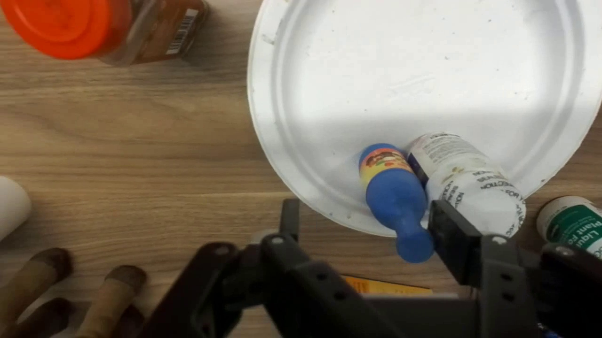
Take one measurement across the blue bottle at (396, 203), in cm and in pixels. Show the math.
True size ≈ 3.1 cm
Endpoints: (374, 216), (423, 189)
Size in pixels = √((423 - 374)² + (216 - 189)²) = 56 px
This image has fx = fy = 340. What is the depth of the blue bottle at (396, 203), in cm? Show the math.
Depth = focal length × true size / size in pixels = 340 × 3.1 / 56 = 18.8 cm
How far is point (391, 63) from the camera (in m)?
0.229
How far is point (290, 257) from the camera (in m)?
0.111
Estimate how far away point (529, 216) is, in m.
0.265
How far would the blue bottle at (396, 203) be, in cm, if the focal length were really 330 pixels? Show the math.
Depth = focal length × true size / size in pixels = 330 × 3.1 / 56 = 18.3 cm
